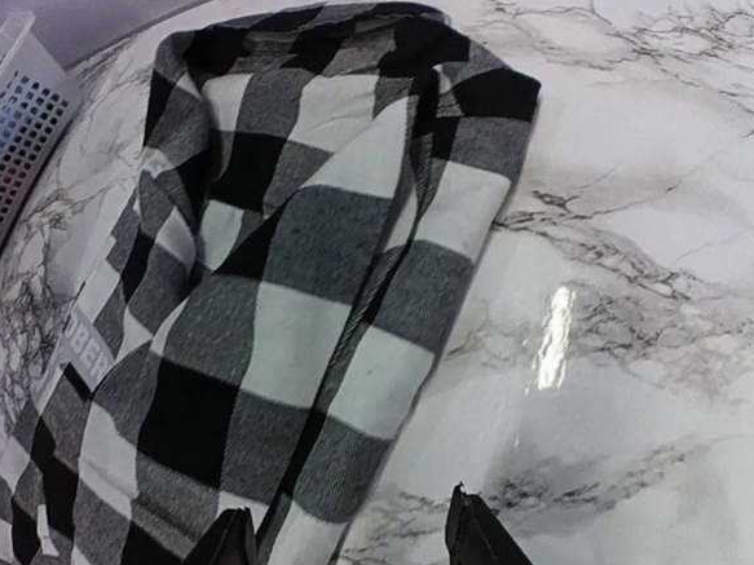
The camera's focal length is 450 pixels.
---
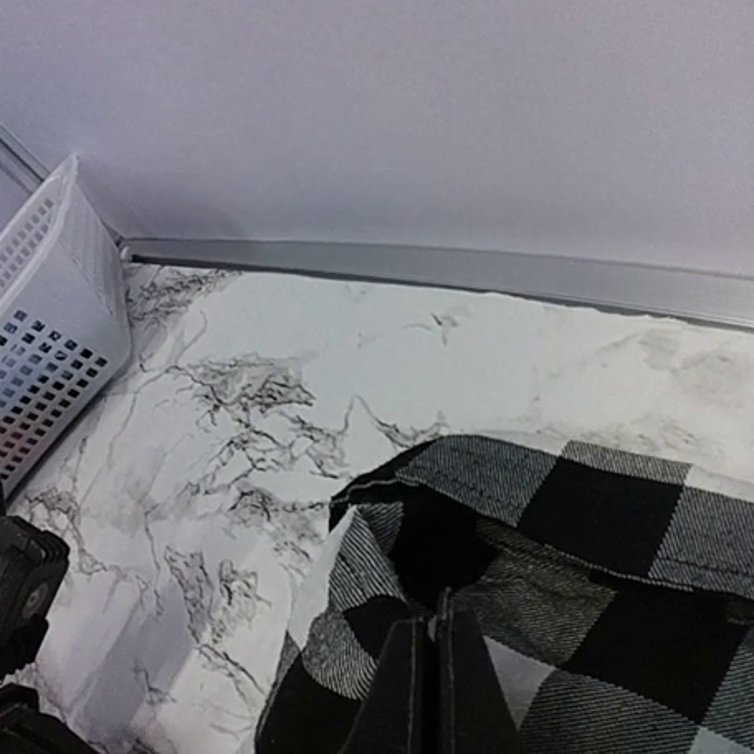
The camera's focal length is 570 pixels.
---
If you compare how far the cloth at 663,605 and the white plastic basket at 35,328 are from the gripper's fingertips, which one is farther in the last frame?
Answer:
the white plastic basket
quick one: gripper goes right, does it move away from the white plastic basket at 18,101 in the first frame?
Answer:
yes
